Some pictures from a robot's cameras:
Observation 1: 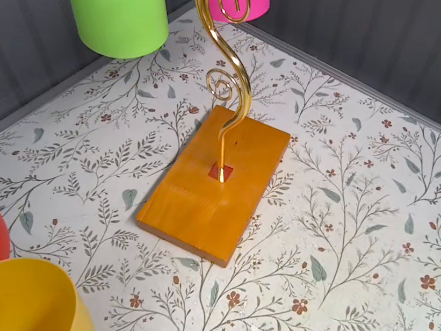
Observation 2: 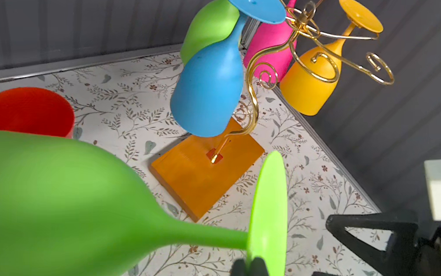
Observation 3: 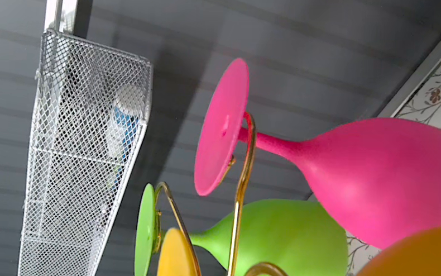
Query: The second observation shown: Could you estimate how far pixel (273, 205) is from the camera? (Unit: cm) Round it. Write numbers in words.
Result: thirteen centimetres
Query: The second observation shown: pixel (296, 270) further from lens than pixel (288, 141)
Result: no
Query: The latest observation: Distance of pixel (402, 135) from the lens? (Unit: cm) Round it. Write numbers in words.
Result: twenty-two centimetres
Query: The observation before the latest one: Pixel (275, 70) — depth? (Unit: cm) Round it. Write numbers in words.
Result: forty-nine centimetres
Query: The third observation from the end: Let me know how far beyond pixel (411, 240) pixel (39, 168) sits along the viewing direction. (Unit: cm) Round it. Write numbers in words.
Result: seven centimetres
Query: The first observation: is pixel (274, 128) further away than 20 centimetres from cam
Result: yes
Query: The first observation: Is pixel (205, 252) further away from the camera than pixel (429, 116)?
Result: no
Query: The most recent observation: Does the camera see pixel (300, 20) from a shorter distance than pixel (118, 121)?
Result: no
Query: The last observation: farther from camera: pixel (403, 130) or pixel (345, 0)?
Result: pixel (345, 0)
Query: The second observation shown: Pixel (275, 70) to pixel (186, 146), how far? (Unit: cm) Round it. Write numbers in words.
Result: twenty-one centimetres
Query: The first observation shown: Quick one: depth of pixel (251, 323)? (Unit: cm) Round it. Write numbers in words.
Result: thirty-seven centimetres
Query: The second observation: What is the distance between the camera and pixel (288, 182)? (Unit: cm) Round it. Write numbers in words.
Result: sixty-three centimetres
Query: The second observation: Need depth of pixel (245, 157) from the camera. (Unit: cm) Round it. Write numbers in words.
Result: sixty centimetres
